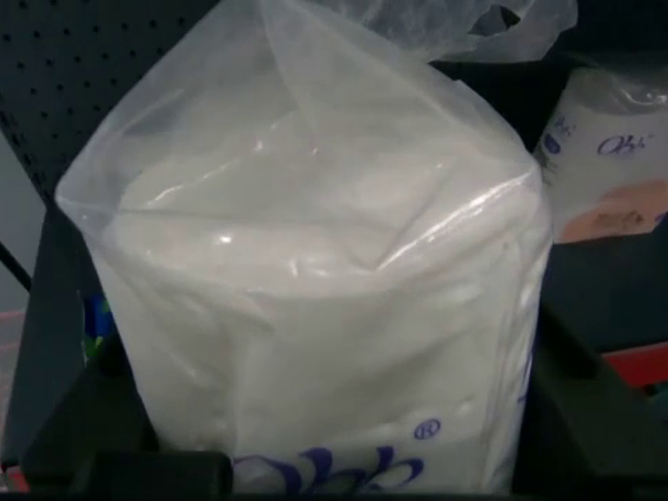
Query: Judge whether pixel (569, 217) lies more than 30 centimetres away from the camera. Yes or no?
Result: yes
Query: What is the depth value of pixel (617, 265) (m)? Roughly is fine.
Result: approx. 0.50 metres
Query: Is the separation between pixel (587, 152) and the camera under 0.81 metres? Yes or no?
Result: yes
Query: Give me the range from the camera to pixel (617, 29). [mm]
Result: approx. 445 millimetres
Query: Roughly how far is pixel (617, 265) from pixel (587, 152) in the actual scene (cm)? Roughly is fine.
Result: approx. 15 centimetres
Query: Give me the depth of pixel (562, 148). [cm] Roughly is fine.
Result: approx. 44 centimetres
